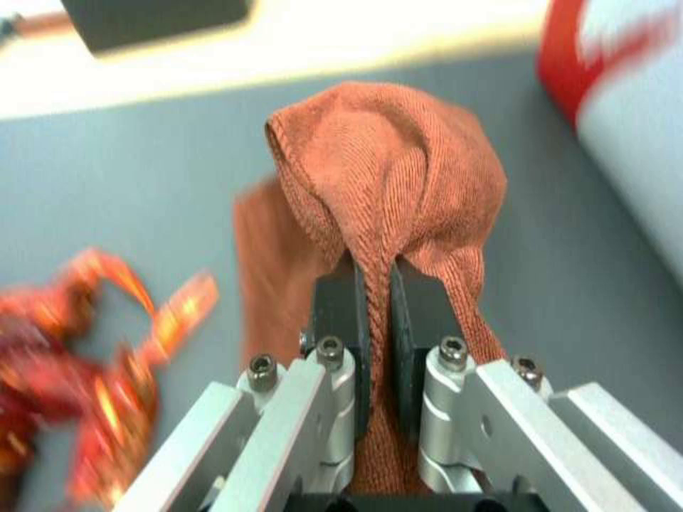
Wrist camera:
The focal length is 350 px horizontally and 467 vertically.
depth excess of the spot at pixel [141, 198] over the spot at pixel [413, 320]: 172 mm
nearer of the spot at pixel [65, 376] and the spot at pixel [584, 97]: The spot at pixel [65, 376]
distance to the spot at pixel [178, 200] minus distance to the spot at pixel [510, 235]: 64 mm
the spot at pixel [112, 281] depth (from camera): 225 mm
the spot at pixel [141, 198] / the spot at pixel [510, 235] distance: 265 mm
